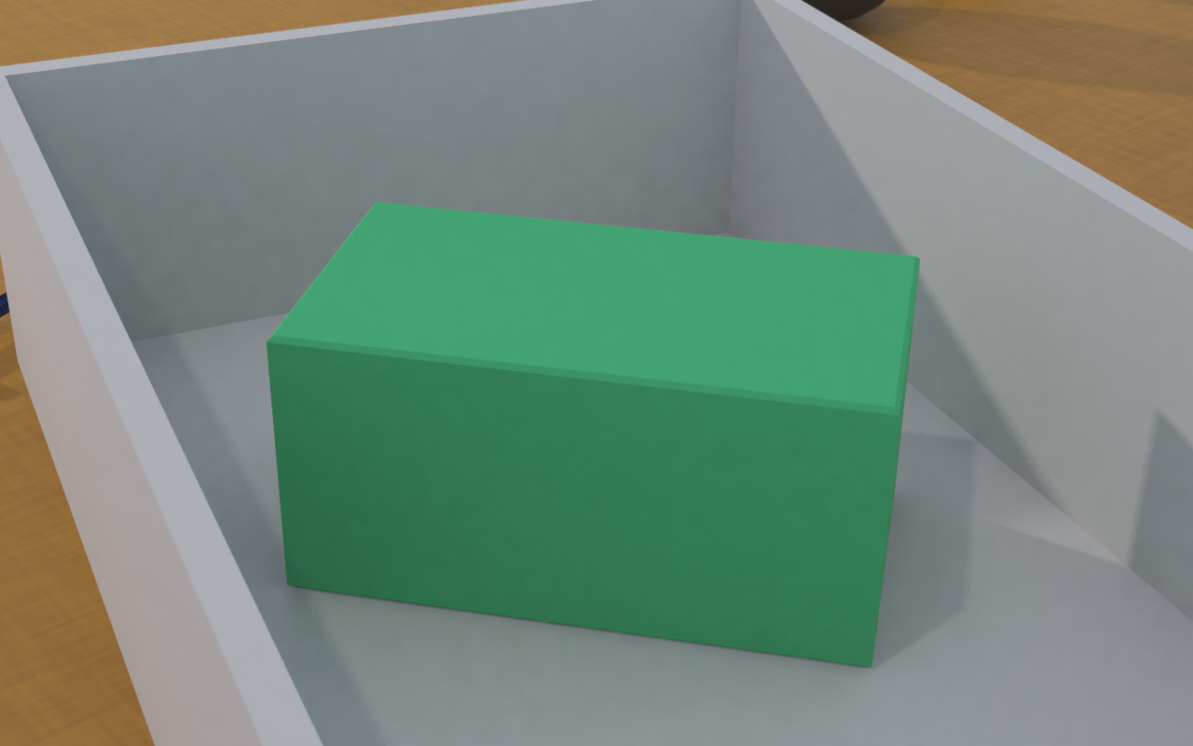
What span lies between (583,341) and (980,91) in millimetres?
327

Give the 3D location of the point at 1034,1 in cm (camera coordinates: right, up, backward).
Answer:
(16.9, 14.3, -71.0)

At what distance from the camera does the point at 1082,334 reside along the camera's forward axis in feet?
1.231

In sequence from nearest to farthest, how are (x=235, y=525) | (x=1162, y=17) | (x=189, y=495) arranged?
(x=189, y=495) → (x=235, y=525) → (x=1162, y=17)

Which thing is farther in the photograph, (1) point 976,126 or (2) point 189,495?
(1) point 976,126

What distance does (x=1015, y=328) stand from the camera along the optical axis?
0.397 metres

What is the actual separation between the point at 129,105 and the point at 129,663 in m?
0.145

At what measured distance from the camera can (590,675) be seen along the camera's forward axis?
1.126ft

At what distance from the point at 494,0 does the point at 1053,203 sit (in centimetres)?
36.9

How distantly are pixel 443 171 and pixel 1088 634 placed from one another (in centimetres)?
20.3

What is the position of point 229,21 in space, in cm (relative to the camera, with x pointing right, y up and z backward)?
(-13.5, 12.9, -67.7)

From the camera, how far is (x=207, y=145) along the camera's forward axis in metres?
0.439

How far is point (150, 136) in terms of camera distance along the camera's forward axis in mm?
433

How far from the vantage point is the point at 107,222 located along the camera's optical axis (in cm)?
43.8

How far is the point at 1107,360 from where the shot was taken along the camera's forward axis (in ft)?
1.211

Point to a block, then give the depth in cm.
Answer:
(597,427), 33.2 cm

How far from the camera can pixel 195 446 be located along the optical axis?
16.24 inches

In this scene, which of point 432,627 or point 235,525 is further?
point 235,525
